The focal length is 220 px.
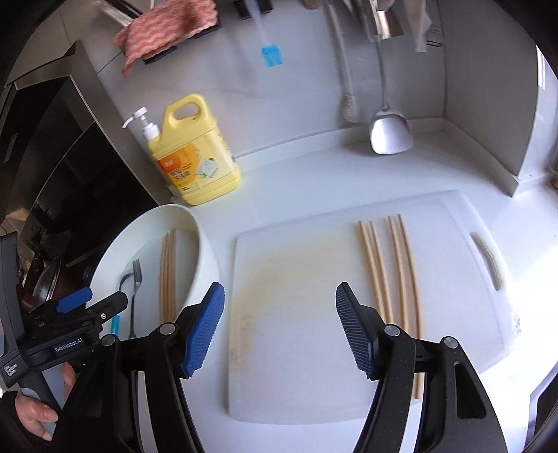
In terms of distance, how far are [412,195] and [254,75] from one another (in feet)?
1.160

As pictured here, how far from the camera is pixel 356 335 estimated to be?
0.265 feet

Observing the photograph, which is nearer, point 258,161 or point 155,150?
point 155,150

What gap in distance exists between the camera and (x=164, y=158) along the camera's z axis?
1.093 feet

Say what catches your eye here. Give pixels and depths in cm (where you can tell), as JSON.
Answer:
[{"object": "white cutting board", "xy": [296, 313], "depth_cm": 23.5}, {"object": "basin", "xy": [204, 244], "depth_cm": 25.9}, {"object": "metal spatula", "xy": [389, 132], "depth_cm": 33.7}, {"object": "brush", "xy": [348, 108], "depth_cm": 36.3}, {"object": "red patterned cloth", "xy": [167, 24]}]

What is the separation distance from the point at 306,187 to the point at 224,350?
0.293m

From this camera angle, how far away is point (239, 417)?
0.174 m

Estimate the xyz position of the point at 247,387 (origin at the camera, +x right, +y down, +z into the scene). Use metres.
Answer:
(-0.037, 0.167, 0.196)

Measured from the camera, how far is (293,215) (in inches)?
13.39

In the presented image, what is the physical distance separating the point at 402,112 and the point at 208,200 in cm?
48.8

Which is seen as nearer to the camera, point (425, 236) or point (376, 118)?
point (425, 236)

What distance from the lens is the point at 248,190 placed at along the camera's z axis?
419 millimetres

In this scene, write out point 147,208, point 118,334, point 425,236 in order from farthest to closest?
point 147,208, point 118,334, point 425,236

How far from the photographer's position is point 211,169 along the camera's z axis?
376 mm

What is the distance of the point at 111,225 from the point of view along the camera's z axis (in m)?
0.447

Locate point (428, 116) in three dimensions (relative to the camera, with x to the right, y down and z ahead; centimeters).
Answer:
(36.9, -30.1, 37.4)

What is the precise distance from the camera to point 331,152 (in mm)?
426

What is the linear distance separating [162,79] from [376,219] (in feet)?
1.507
